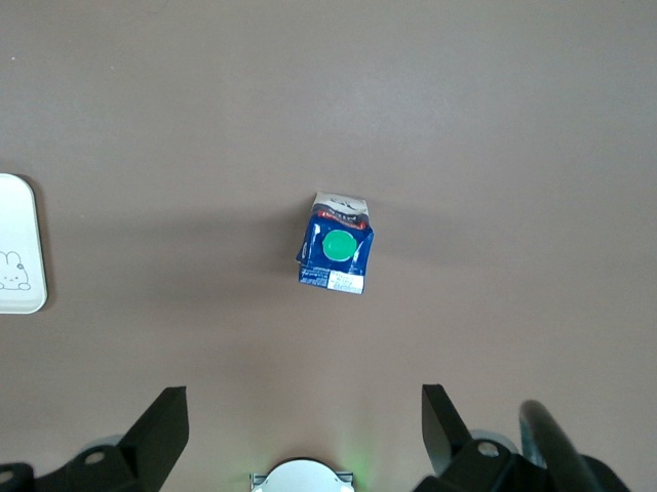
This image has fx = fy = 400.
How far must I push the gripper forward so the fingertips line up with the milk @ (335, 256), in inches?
10 in in the pointing direction.

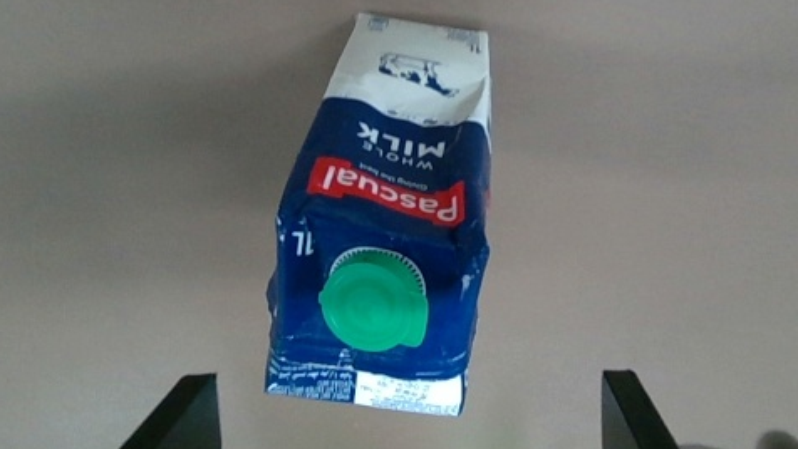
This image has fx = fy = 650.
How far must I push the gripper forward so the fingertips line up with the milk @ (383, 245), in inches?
2 in in the pointing direction.

